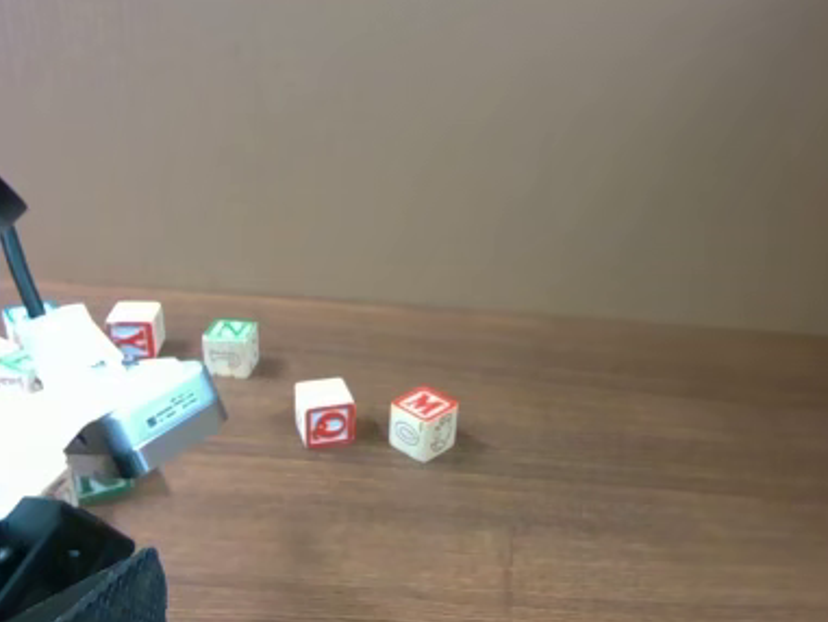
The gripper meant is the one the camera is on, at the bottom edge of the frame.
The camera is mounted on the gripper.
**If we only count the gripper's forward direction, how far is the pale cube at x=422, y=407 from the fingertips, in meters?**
0.297 meters

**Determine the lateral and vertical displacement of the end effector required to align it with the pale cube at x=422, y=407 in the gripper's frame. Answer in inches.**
Left by 2.1 inches and down by 5.7 inches

